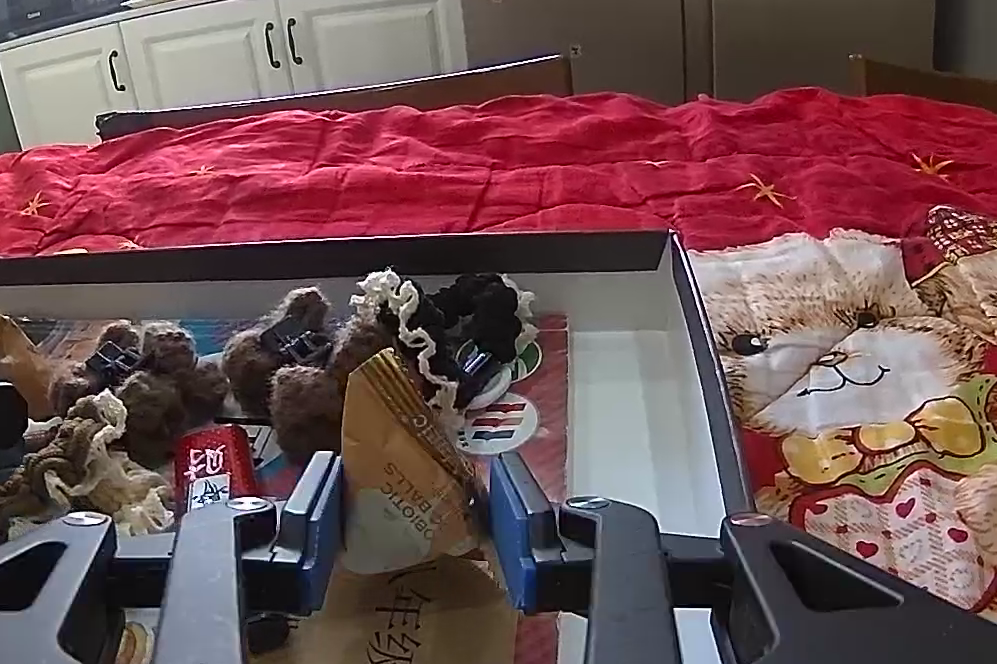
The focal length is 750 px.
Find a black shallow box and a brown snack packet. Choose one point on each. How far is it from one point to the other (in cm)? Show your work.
Black shallow box: pixel (654, 443), depth ≈ 21.1 cm
Brown snack packet: pixel (410, 483), depth ≈ 13.9 cm
Gap across the image ≈ 7.2 cm
Depth gap = 21.1 - 13.9 = 7.2 cm
Distance = √(gap across the image² + depth gap²) = √(7.2² + 7.2²) = 10.2 cm
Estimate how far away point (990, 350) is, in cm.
22.1
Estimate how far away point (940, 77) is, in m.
0.531
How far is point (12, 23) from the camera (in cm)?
182.2
